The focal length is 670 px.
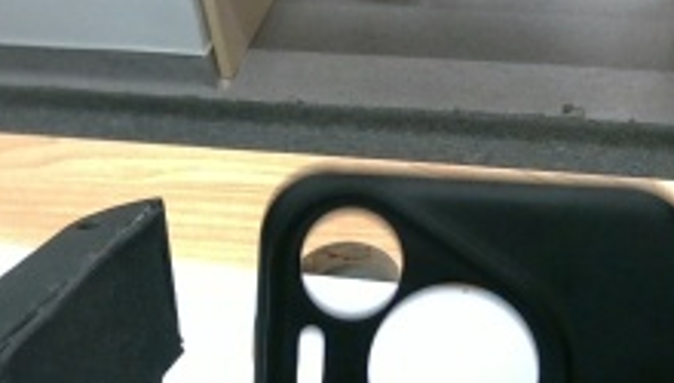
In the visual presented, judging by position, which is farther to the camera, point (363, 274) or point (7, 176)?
point (7, 176)

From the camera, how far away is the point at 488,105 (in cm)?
141.0

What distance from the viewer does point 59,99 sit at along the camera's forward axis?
5.044 feet

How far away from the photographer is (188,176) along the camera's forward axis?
35.6 centimetres

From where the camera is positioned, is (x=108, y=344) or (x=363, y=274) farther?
(x=363, y=274)

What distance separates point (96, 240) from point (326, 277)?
0.19 meters

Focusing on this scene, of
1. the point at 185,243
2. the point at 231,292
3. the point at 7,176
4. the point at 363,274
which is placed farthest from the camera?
the point at 7,176

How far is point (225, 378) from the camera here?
0.24 m

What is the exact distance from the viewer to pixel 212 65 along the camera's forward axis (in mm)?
1511

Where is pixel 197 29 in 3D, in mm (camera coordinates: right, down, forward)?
(-288, -344, 1447)

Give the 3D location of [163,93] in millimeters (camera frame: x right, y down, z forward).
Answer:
(-376, -218, 1526)

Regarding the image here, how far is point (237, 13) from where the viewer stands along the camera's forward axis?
60.66 inches

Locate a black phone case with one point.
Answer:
(598,323)

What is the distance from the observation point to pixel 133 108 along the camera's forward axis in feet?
4.91

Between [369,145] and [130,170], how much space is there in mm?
1001

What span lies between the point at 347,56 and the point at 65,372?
155.4 centimetres

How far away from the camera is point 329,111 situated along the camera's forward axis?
4.701 ft

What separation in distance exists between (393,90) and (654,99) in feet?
1.88
